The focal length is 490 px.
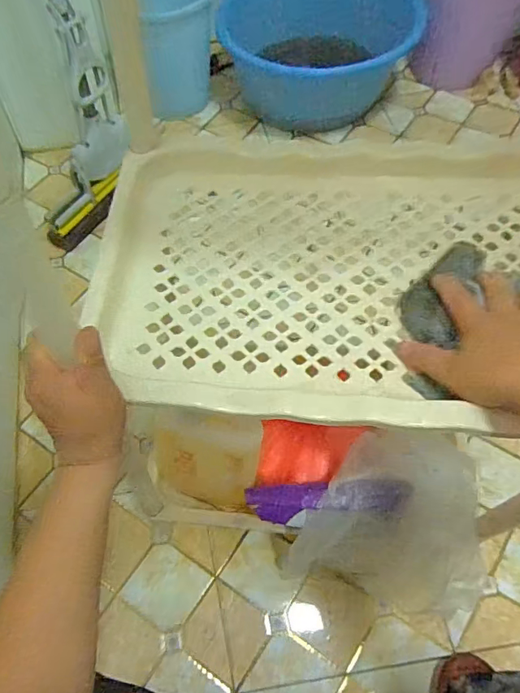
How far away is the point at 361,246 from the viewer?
479 millimetres

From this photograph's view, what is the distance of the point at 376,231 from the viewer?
1.606ft

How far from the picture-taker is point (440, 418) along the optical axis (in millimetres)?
370

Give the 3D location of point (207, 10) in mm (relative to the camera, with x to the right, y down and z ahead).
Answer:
(-132, -780, 1228)

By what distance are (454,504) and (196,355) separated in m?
0.391

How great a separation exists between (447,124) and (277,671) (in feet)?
3.911

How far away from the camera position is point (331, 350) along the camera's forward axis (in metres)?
0.413

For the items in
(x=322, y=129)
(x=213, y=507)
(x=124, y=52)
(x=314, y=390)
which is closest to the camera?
(x=314, y=390)

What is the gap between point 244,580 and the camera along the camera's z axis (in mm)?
736

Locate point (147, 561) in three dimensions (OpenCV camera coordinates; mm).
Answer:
(-174, 334, 717)

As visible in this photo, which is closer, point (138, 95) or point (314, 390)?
point (314, 390)

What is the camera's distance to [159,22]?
1.167 m

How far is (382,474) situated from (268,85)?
1.055m

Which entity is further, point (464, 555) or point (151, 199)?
point (464, 555)

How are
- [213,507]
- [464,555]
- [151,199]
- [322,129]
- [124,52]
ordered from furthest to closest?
[322,129], [124,52], [213,507], [464,555], [151,199]

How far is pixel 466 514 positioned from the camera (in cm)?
60.8

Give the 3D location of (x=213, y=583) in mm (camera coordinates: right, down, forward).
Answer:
(-71, 360, 711)

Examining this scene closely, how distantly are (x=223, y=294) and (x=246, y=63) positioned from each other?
1019 millimetres

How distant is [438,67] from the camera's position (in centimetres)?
133.8

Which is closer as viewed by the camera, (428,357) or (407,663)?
(428,357)

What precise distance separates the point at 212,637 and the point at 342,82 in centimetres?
127.2

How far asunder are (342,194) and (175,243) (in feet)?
0.561

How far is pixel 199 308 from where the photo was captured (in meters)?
0.431
